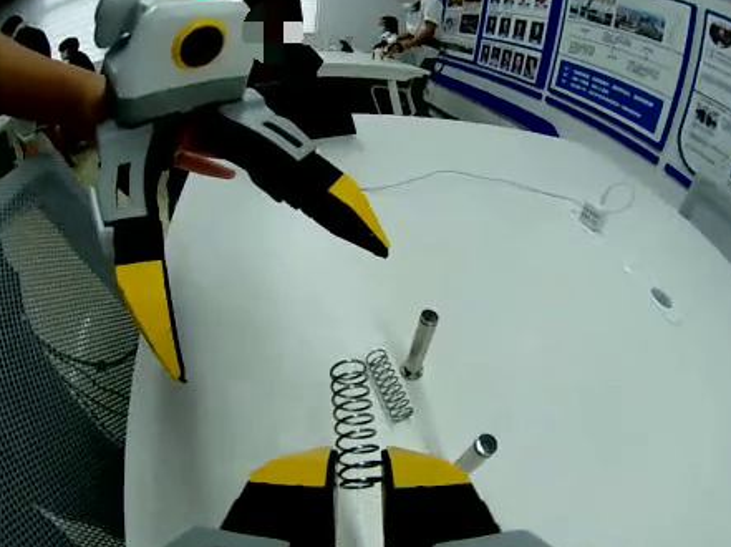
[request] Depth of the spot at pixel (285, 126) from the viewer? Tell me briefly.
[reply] The distance between the lens and the spot at pixel (285, 126) is 18.8 cm.
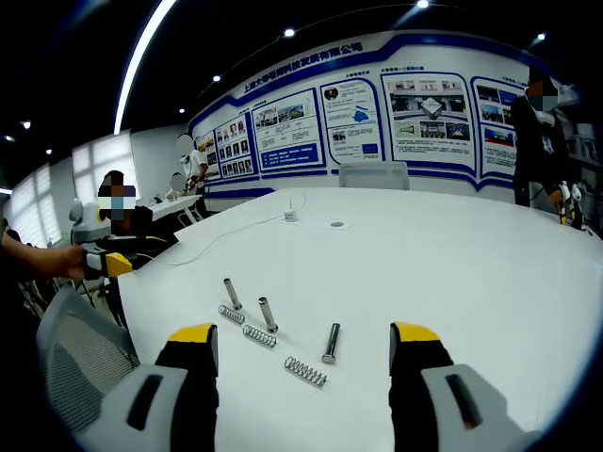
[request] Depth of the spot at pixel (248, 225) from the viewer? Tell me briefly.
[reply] The distance between the lens and the spot at pixel (248, 225) is 71.9 cm.
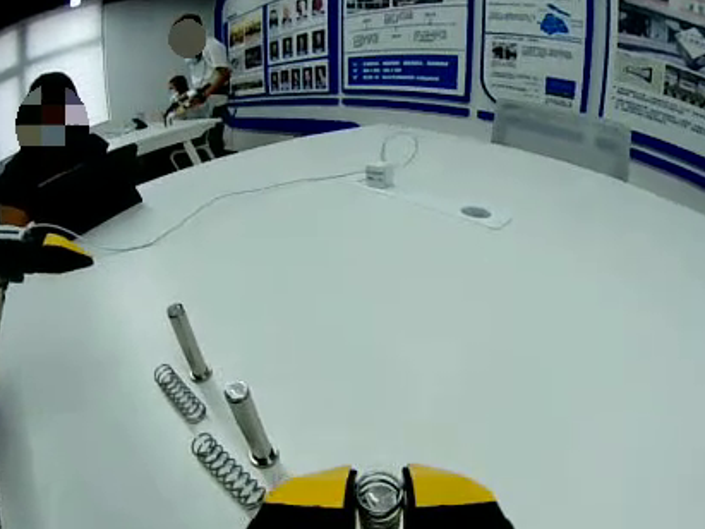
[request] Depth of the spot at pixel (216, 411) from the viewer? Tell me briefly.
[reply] The distance between the lens and the spot at pixel (216, 411) is 20.3 cm.
